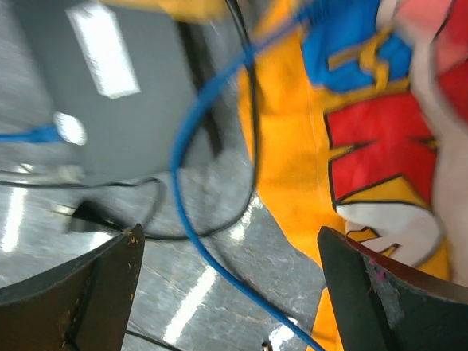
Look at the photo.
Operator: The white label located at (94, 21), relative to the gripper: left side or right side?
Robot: Left, no doubt.
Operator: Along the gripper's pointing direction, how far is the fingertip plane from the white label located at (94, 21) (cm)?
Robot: Around 10.8 centimetres to go.
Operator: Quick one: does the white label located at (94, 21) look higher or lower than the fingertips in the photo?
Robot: In the photo, the white label located at (94, 21) appears higher than the fingertips.
